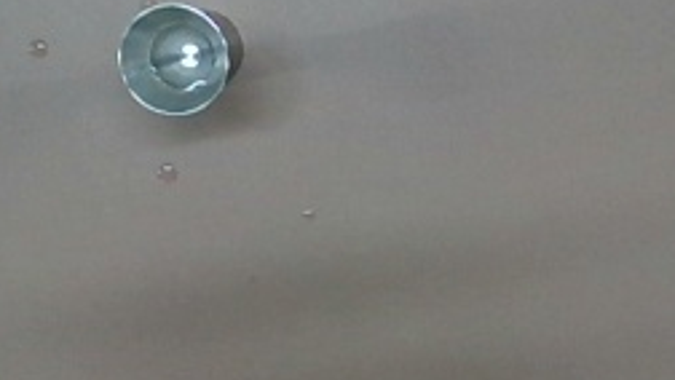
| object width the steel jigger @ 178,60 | 54 millimetres. |
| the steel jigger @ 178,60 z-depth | 450 millimetres. |
